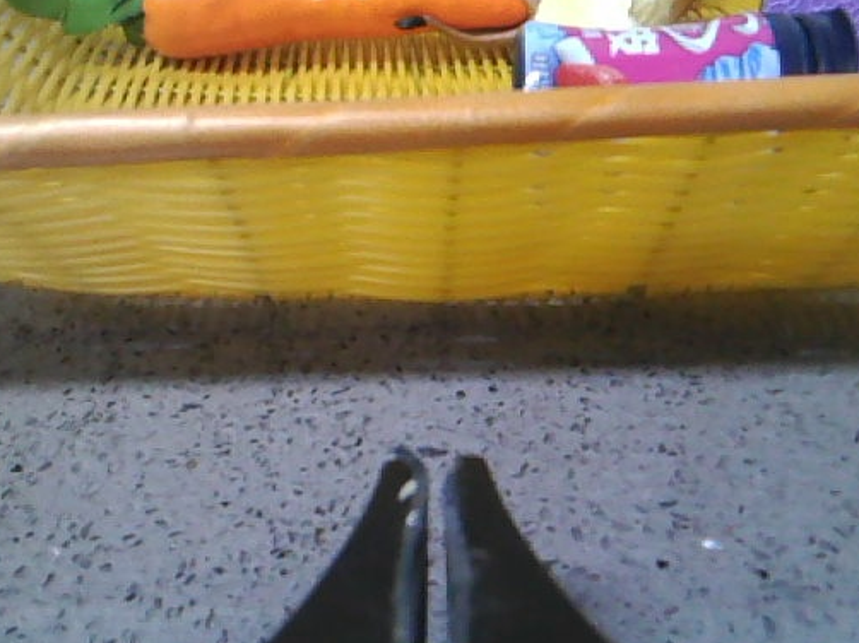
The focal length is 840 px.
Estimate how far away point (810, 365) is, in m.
0.196
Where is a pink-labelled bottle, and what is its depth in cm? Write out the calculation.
Position in the image: (745, 47)
Edges: (518, 56), (858, 42)
Size in the image = √((858 - 518)² + (56 - 42)²) = 340 px
Physical size ≈ 8.1 cm
Depth = focal length × physical size / size in the image = 840 × 8.1 / 340 = 20.0 cm
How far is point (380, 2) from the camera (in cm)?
31.1
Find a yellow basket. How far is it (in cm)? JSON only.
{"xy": [45, 158], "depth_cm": 14.3}
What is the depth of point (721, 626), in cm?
14.7
